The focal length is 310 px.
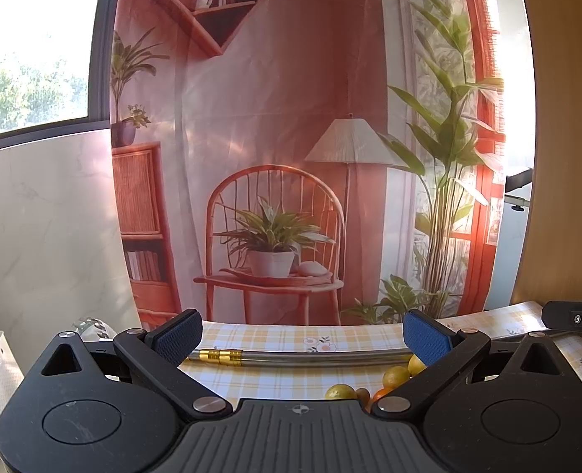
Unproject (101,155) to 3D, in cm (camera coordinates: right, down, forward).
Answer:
(-74.5, -31.5, 103.3)

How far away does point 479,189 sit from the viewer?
794 mm

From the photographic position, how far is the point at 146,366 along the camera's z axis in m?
0.074

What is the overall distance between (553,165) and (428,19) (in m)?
0.525

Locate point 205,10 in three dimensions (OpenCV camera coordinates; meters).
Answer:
(-0.260, -0.666, 0.722)

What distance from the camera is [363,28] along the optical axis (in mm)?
700

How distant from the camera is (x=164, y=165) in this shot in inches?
34.44

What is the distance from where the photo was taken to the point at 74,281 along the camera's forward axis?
1.075 meters

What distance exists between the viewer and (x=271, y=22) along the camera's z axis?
71.8cm

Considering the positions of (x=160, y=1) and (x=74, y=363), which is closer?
(x=74, y=363)

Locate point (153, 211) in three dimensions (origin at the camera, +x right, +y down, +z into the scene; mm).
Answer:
(-437, -80, 923)

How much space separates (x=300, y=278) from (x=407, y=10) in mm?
866

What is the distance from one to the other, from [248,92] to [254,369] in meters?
0.688

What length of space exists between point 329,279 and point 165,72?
0.805m

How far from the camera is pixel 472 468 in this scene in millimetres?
36

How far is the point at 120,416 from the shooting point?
0.051 m

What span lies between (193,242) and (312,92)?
56.8 cm

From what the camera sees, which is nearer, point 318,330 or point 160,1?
point 318,330

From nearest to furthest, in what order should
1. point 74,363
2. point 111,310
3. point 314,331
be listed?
point 74,363 → point 314,331 → point 111,310

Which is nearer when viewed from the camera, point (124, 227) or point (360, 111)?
point (360, 111)

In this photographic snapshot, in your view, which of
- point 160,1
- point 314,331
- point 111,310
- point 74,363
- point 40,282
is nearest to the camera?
point 74,363

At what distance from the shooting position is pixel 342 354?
1.700 ft

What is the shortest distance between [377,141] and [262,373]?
63.8 centimetres
